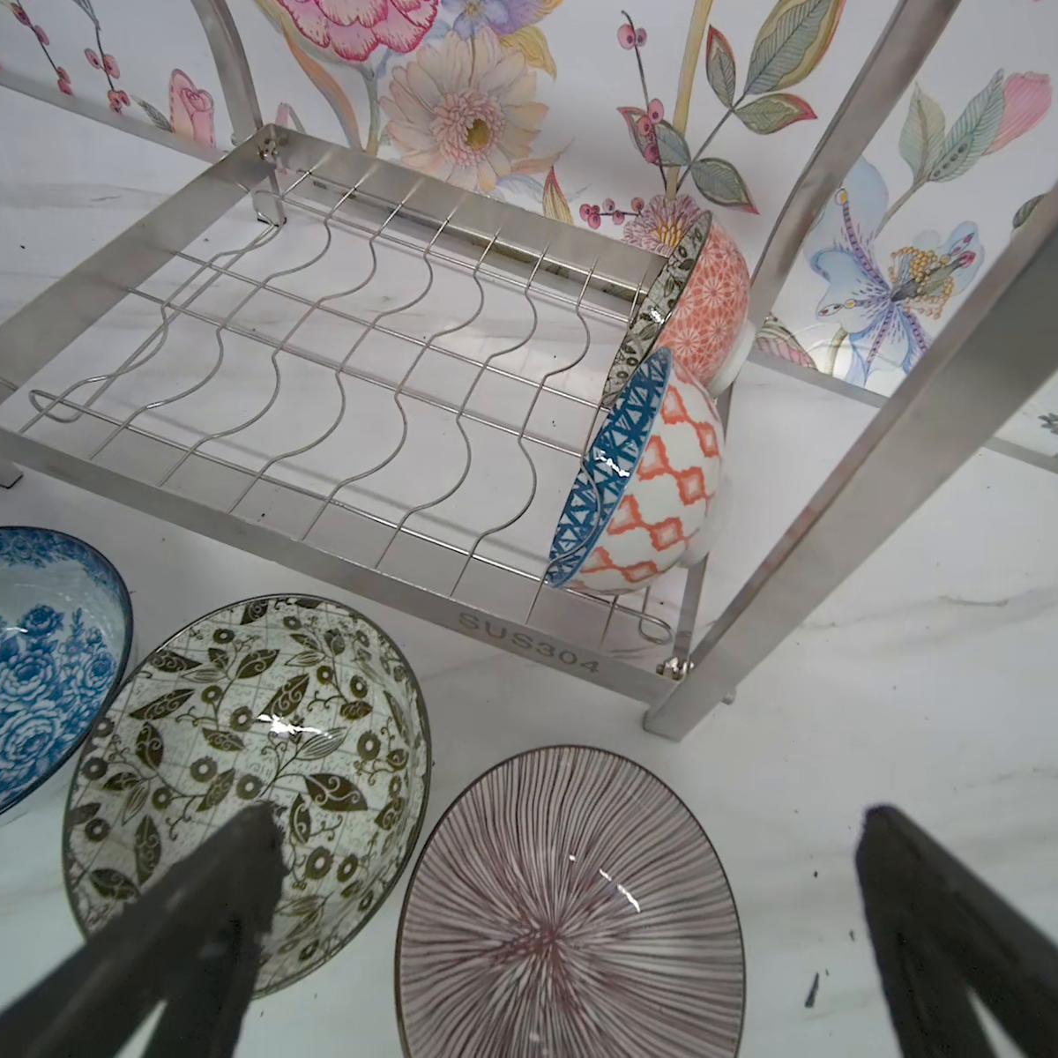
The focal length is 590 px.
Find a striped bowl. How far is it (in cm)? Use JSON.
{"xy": [567, 926], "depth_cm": 23.1}
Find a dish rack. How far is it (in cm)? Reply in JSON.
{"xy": [525, 643], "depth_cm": 26.0}
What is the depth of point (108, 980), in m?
0.062
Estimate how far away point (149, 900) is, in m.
0.072
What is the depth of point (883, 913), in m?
0.088
